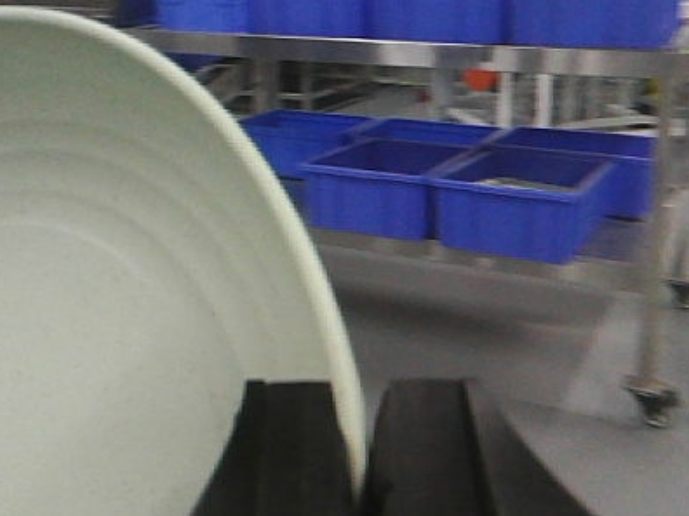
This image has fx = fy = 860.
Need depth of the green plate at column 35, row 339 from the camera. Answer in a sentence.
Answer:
From the look of it, the green plate at column 35, row 339 is 169 millimeters from the camera.
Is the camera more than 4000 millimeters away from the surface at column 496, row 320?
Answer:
no
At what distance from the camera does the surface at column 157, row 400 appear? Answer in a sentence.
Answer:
The surface at column 157, row 400 appears at a camera distance of 159 millimeters.
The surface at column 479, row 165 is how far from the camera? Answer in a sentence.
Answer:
The estimated depth of the surface at column 479, row 165 from the camera is 2170 millimeters.
